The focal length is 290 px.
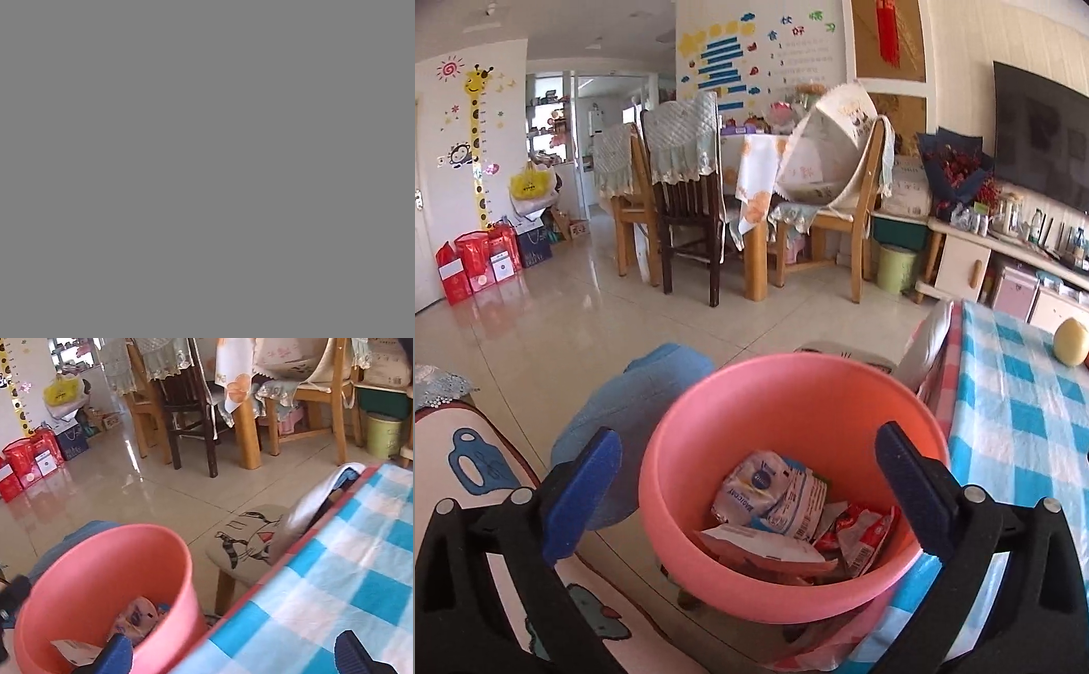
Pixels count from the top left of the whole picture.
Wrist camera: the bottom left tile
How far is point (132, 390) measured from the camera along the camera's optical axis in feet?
5.25

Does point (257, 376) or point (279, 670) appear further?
point (257, 376)

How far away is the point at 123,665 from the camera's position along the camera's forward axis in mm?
93

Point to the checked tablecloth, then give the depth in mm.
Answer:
(396,600), 228 mm

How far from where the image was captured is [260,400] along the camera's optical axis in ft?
4.80

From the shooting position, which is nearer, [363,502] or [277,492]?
[363,502]

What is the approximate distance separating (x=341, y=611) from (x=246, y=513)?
1.682 feet

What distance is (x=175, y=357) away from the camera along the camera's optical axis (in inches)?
44.48

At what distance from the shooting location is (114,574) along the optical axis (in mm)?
376

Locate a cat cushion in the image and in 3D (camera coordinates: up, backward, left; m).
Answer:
[248,540], at (-0.079, -0.647, -0.097)

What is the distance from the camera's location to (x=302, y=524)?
1.213 feet

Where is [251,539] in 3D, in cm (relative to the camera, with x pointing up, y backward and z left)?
(-7.6, -64.8, -10.4)

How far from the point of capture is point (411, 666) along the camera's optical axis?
6.58 inches

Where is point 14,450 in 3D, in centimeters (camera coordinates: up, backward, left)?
(63.8, -232.8, 189.9)

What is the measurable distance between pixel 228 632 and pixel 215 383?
1.26m

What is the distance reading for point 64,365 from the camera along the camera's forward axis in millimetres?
2800

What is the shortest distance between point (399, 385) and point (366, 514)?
51.33 inches

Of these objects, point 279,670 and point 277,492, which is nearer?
point 279,670

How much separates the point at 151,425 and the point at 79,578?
1946mm
